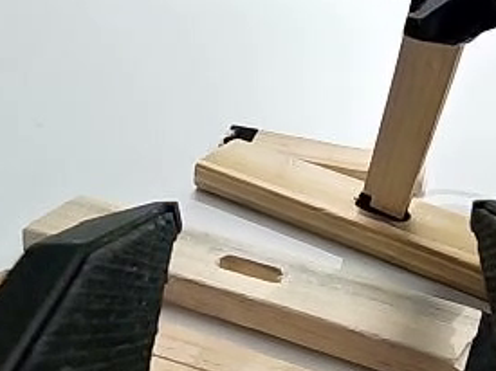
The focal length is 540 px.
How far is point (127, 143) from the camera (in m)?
0.366
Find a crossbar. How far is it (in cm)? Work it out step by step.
Location: (410, 126)
Edges: (381, 119), (433, 134)
Apparent size = √((433 - 381)² + (134 - 119)²) = 54 px
True size ≈ 2.6 cm
Distance from the camera = focal length · true size / apparent size = 540 · 2.6 / 54 = 26.0 cm
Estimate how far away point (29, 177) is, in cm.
32.8
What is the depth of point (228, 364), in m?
0.210
